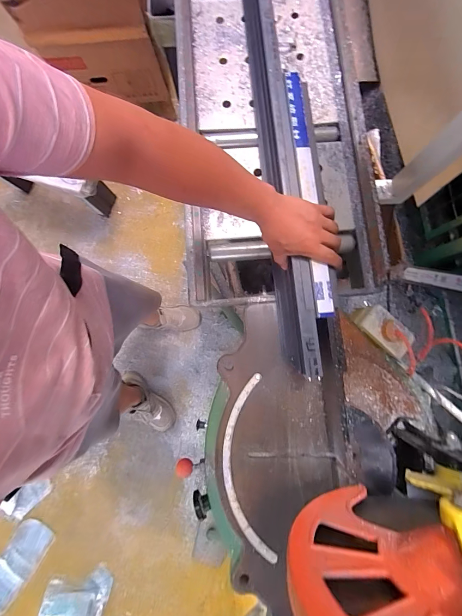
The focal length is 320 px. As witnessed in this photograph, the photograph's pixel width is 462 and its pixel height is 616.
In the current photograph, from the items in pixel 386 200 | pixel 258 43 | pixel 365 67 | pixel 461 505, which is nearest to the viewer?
pixel 461 505

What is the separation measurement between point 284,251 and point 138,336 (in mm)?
1028

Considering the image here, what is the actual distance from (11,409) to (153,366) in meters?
1.102

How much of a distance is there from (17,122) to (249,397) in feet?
1.700

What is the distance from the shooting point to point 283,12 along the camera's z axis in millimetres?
650

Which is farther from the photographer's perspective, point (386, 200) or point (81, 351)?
point (386, 200)

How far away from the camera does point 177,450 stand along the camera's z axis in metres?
1.360

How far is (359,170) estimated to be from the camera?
2.067 feet

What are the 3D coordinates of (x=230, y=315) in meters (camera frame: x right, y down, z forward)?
(0.004, 0.012, 0.850)

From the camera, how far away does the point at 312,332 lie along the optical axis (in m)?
0.503

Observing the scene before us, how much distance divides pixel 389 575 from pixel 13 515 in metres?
1.517

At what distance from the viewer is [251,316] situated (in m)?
0.622

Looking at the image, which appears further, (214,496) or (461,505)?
(214,496)

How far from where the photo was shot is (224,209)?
0.436 metres

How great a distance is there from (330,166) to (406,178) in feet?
0.981

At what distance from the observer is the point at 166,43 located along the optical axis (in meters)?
0.873

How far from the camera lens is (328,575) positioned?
296 mm

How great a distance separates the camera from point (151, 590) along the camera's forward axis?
1.342 metres

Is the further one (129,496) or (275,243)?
(129,496)

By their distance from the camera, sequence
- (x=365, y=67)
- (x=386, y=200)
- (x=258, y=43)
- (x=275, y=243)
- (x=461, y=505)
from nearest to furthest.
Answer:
(x=461, y=505)
(x=275, y=243)
(x=258, y=43)
(x=386, y=200)
(x=365, y=67)

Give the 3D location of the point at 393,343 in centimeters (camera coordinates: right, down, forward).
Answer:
(30.7, 6.0, 59.2)

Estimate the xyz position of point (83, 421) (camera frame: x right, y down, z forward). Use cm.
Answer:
(-20.2, 15.0, 48.2)

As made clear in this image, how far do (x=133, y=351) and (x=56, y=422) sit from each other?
3.415 ft
